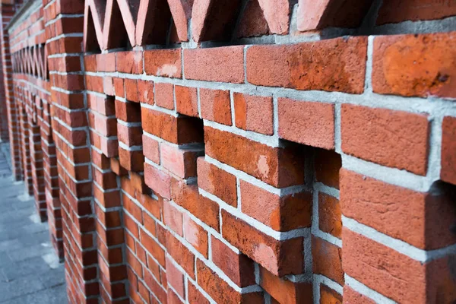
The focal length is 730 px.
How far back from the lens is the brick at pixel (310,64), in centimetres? 94 cm.
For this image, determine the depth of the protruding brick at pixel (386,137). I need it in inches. 33 in.
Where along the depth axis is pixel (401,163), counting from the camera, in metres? 0.83 m.
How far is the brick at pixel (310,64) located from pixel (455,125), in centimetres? 24 cm.
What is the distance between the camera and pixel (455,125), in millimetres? 765 mm.
